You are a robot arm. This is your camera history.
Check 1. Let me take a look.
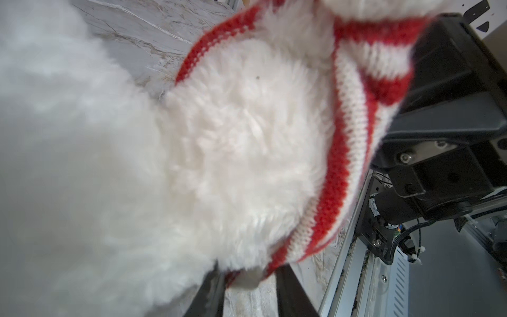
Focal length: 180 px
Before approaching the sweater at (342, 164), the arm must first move 3.1 centimeters to the right and 6.3 centimeters up.
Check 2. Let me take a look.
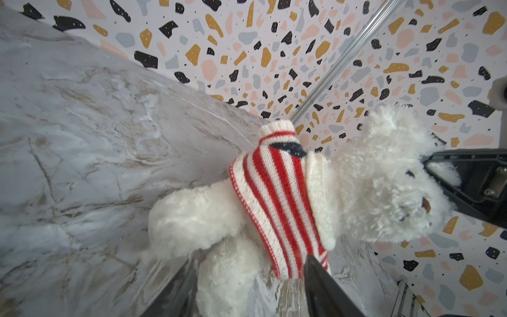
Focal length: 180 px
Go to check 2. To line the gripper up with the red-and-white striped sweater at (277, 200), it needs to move 2.7 centimeters to the right.
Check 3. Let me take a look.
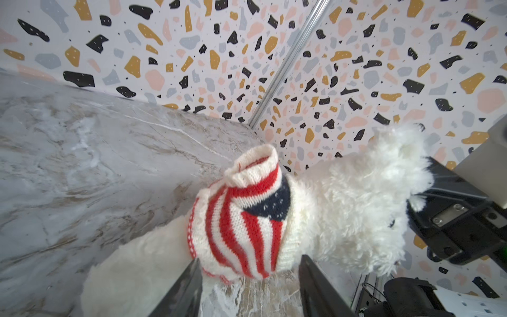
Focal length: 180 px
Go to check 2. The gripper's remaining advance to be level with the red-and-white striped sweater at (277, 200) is 7.7 centimeters.
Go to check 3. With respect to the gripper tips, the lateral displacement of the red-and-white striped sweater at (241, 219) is 0.5 centimeters to the left.
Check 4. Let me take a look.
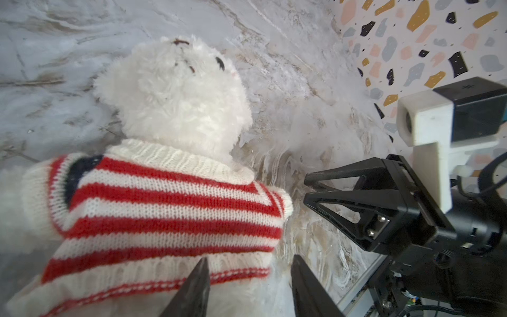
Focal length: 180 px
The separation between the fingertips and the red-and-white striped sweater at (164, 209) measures 6.1 centimeters.
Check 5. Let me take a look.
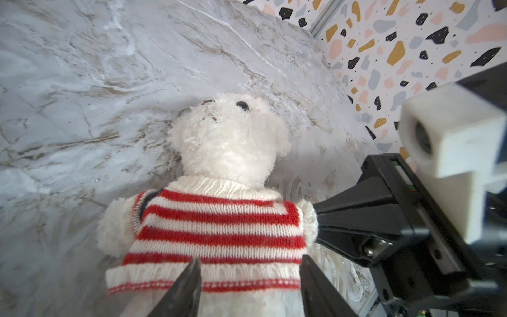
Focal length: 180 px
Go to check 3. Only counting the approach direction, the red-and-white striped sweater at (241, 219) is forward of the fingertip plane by 2.6 centimeters.
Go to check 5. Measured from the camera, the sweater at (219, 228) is 13.5 centimeters away.
